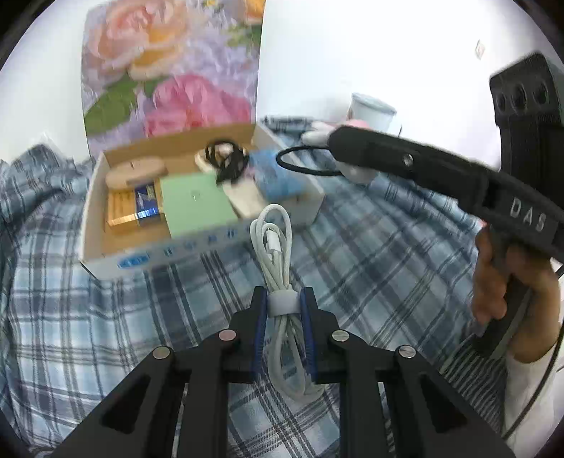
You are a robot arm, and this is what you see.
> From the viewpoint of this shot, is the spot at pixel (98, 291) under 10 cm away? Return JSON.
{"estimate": false}
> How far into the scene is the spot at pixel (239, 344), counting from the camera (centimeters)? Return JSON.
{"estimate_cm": 7.3}
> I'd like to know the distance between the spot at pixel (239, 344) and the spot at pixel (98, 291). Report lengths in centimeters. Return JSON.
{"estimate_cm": 16.5}
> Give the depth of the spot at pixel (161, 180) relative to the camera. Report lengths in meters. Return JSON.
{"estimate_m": 0.215}
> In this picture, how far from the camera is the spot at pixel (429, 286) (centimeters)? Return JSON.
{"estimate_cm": 19.9}
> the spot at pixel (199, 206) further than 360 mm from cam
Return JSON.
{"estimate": false}
